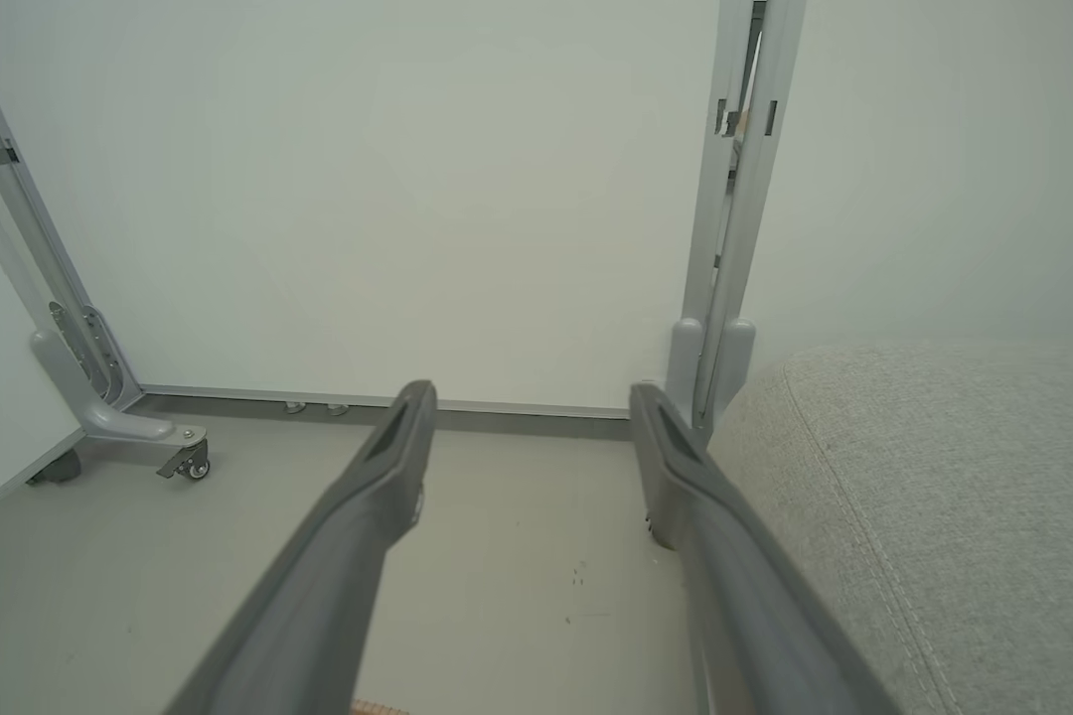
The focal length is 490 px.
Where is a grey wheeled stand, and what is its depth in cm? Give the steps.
Pixel: (105, 423)
Endpoints: (39, 362), (208, 472)
Apparent span = √((208 − 39)² + (472 − 362)²) = 202 px
Actual span ≈ 28.9 cm
Distance from the camera = focal length × actual span ÷ apparent span = 490 × 28.9 ÷ 202 = 70.1 cm
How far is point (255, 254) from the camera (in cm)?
70.7
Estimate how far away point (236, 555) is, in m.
0.646
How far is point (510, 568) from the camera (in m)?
0.608
